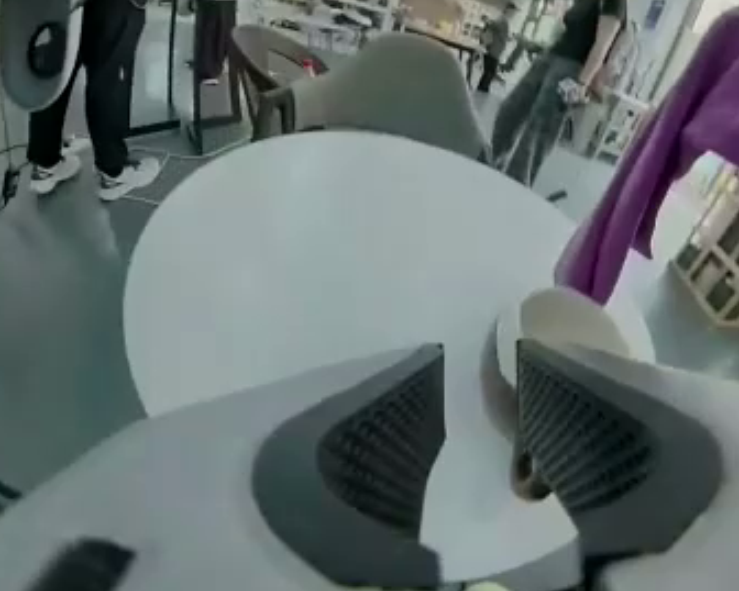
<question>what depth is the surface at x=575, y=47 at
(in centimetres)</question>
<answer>Somewhere near 103.5 cm.</answer>
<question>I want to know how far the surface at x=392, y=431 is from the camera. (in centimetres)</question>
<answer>It's about 8.9 cm away.</answer>
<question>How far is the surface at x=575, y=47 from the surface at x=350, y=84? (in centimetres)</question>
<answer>It's about 120.5 cm.</answer>
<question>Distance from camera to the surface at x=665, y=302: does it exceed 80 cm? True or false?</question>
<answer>True</answer>
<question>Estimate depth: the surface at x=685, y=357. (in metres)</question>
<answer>It's roughly 1.214 m from the lens.</answer>
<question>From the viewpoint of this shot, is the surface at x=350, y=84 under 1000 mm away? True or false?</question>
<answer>True</answer>
